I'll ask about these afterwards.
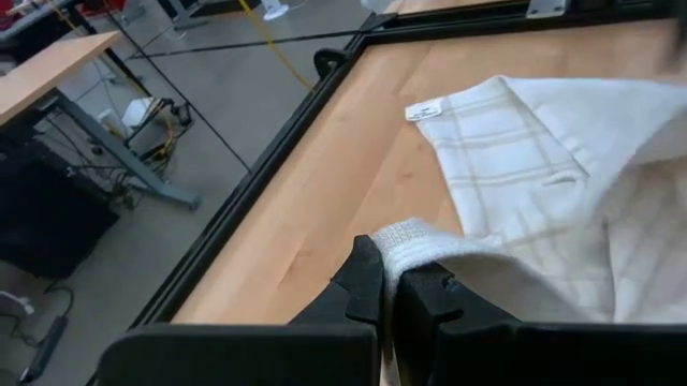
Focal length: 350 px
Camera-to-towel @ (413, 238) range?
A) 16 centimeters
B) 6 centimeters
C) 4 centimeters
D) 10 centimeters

D

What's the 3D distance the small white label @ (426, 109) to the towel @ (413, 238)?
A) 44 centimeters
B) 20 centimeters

A

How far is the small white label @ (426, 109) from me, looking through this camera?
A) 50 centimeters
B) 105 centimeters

A

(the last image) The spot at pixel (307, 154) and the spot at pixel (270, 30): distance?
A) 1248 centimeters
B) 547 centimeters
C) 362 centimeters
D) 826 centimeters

C

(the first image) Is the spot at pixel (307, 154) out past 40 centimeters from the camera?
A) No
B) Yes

B

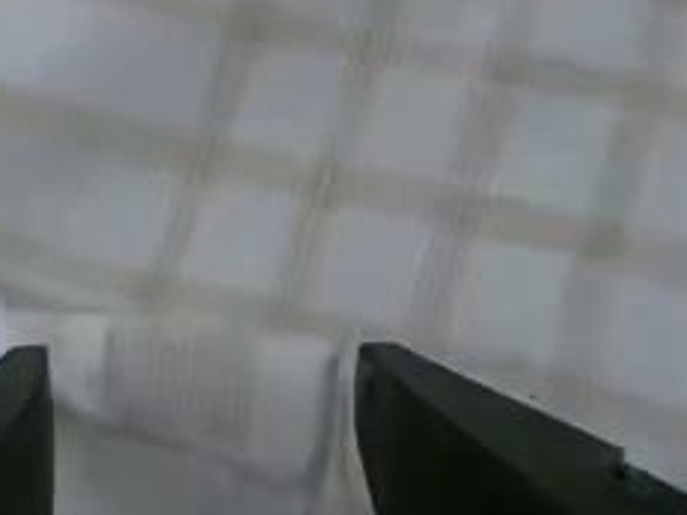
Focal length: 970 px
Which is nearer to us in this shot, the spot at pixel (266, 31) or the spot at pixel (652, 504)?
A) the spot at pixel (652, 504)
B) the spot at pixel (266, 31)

A

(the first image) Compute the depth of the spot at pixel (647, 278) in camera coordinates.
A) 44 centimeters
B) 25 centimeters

B

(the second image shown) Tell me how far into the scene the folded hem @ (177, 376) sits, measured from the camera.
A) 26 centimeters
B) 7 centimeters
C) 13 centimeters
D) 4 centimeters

C

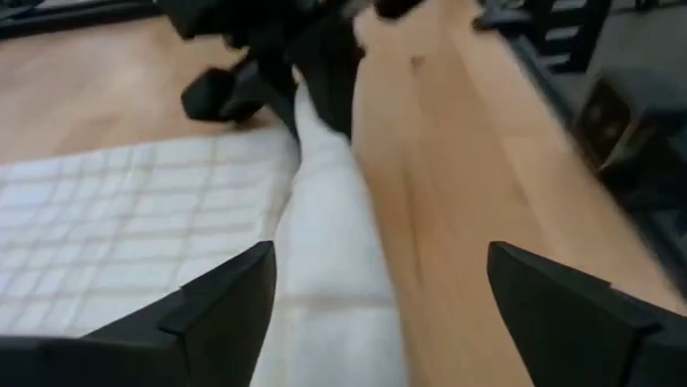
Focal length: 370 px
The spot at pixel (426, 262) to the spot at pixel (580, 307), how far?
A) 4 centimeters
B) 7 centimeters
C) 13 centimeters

C

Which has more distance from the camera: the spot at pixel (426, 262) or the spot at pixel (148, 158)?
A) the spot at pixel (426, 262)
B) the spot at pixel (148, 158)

B

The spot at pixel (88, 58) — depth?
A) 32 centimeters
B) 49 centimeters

B

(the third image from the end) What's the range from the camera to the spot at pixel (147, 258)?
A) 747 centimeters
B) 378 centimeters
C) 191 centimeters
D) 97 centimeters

C

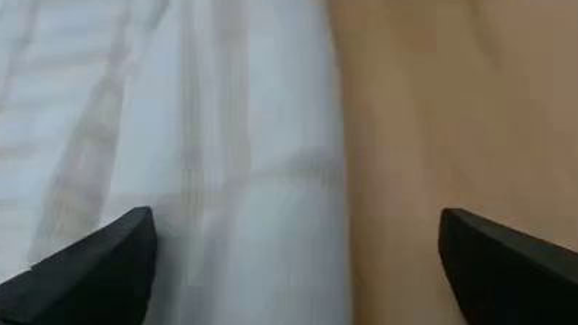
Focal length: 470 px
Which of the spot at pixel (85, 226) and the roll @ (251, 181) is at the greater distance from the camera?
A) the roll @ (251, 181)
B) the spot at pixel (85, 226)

B

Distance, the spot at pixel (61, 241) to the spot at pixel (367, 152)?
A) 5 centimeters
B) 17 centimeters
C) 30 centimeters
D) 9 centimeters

D

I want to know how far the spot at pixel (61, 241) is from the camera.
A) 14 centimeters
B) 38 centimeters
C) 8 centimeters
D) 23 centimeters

A

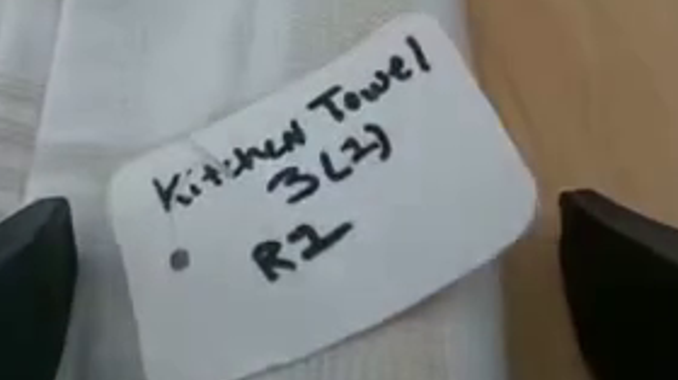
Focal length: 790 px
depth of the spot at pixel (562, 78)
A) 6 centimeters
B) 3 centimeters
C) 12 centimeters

C

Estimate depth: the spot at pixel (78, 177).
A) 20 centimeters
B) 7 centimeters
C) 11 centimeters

C

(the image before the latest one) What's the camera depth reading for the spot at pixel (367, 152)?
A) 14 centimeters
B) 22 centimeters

A

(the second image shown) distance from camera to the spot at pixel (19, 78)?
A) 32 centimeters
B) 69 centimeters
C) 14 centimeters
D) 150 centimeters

C

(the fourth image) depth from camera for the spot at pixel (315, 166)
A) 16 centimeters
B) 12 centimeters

B

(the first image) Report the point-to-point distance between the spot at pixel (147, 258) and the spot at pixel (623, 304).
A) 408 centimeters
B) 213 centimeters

B

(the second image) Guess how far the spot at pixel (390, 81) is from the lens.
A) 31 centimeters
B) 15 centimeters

B

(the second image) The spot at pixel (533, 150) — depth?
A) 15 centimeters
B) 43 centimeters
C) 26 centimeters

A

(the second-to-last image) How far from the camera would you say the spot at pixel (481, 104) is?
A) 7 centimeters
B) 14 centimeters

B

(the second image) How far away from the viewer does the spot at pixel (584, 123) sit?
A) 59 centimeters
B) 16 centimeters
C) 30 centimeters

B

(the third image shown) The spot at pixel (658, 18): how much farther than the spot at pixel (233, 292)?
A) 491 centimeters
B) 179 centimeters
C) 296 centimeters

B

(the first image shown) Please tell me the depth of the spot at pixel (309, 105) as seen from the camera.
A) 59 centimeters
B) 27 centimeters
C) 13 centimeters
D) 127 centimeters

A

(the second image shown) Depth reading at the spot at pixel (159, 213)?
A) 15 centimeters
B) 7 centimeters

A

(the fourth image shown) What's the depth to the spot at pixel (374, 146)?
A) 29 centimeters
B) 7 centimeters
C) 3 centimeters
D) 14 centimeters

D

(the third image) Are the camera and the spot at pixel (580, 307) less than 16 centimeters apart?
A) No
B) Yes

B

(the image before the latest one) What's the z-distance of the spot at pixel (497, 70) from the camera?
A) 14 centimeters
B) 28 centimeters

A

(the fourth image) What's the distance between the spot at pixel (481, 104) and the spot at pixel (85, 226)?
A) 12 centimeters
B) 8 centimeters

A

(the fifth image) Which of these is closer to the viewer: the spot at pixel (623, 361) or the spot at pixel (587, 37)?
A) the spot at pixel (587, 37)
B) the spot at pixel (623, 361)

B

